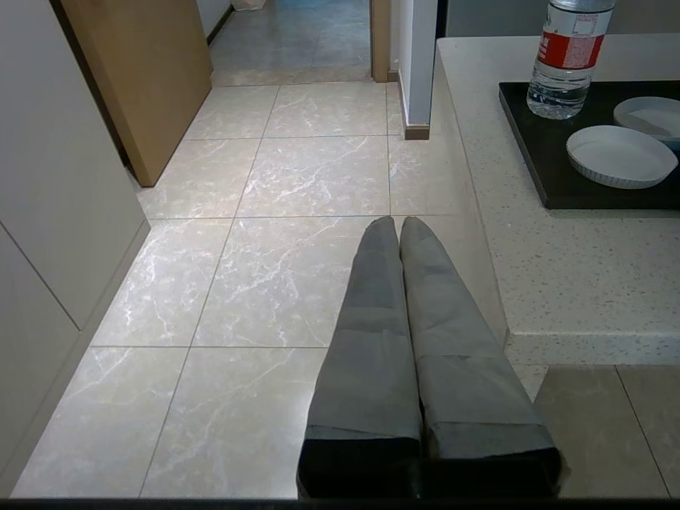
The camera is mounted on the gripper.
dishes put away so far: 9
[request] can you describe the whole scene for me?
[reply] it's an indoor space with shiny beige marble-look floor tiles and an open brown door leading to another room. on the right there's a pale speckled counter holding a black tray with a water bottle and two white dishes. two grey gripper fingers reach in from the bottom of the view.
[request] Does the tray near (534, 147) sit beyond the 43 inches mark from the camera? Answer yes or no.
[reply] no
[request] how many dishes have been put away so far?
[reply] 9 dishes
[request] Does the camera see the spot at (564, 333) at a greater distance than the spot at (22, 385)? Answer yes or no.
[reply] no
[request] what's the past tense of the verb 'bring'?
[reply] brought
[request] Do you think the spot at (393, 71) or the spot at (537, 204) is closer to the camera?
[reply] the spot at (537, 204)
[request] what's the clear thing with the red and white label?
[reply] a plastic water bottle
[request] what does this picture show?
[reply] a robot's grey gripper fingers point out over a tiled floor, next to a speckled counter with some things on it.
